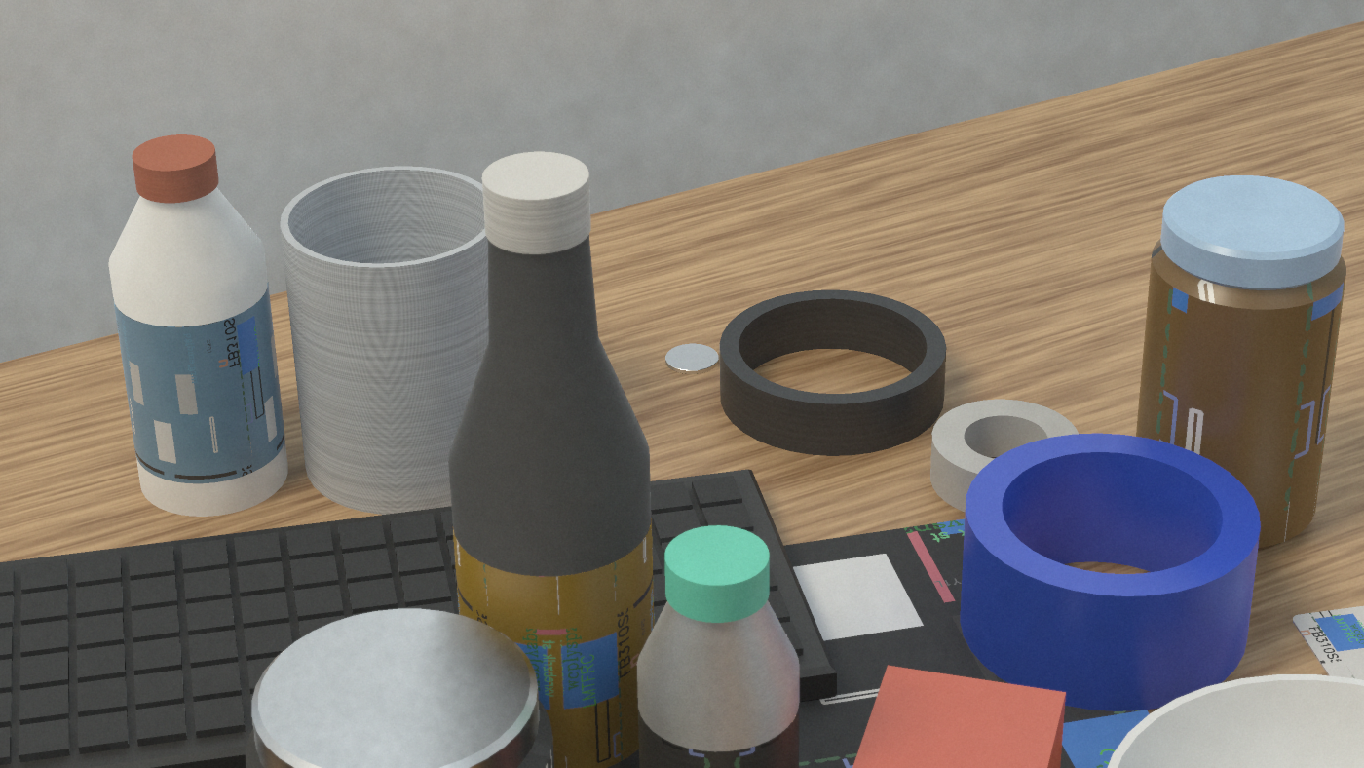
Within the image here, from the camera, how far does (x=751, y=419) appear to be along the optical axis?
1.055 metres

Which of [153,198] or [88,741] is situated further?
[153,198]

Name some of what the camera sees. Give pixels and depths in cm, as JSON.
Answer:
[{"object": "bottle", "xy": [718, 661], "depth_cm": 75.9}, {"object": "coin", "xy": [692, 359], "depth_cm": 110.8}]

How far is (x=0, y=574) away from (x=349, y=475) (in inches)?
5.34

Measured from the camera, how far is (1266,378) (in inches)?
36.98

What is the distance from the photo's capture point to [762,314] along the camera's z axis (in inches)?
43.13

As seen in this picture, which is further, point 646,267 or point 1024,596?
point 646,267

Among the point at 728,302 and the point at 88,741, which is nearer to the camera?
the point at 88,741

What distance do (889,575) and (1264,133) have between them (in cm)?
42.2

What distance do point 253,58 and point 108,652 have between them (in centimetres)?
40.8

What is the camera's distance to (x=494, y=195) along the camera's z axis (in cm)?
73.6

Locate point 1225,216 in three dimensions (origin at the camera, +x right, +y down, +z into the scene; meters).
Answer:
(0.192, -0.059, 0.941)

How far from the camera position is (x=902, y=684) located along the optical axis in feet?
2.714

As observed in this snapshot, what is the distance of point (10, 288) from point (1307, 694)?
657mm

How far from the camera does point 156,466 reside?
39.80 inches

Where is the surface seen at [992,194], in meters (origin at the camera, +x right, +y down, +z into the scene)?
(0.144, -0.088, 1.237)

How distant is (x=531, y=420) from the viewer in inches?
29.97

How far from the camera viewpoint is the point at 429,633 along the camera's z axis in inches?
30.70
